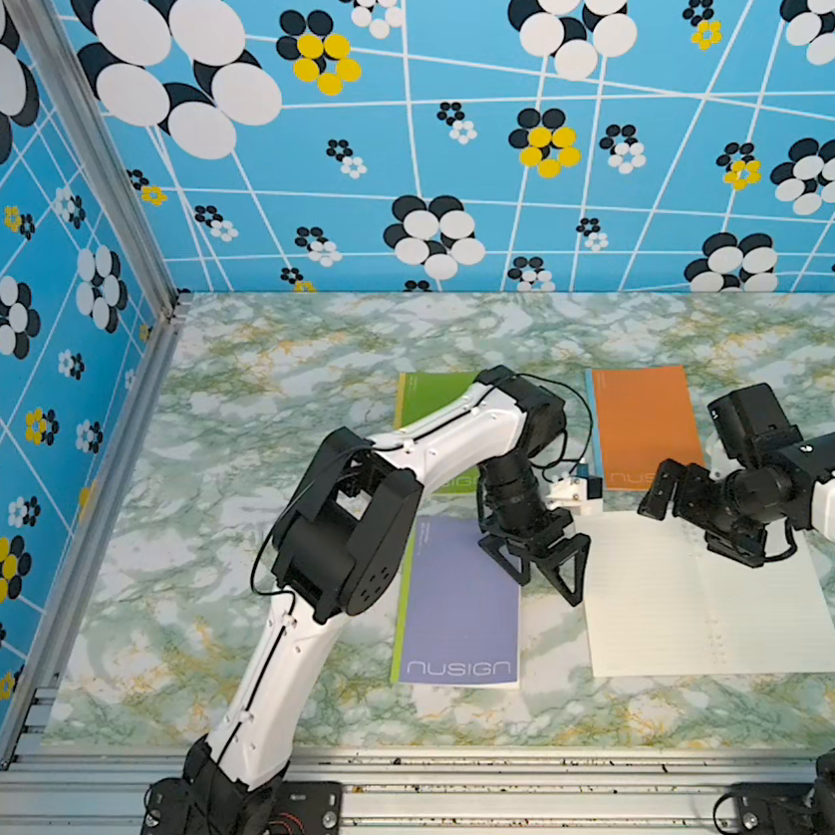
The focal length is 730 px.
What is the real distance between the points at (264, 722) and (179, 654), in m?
0.296
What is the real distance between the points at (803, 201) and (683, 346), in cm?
28.3
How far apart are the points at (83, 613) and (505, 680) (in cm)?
53.1
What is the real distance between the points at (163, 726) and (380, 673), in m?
0.243
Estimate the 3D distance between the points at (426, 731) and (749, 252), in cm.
87.2
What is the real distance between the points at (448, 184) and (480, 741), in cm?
75.2
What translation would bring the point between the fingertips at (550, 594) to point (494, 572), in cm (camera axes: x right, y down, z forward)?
-6.4, -1.7, 3.1
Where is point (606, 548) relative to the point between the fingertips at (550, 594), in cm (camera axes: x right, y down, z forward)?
6.8, -5.0, 1.5
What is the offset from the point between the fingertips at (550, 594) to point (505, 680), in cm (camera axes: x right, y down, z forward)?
-5.3, 9.0, -2.4
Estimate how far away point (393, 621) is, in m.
0.892
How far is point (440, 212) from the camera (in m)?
1.155
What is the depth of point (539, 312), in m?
1.215
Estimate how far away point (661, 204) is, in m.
1.133
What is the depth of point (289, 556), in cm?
59.8
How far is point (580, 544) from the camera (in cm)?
79.4
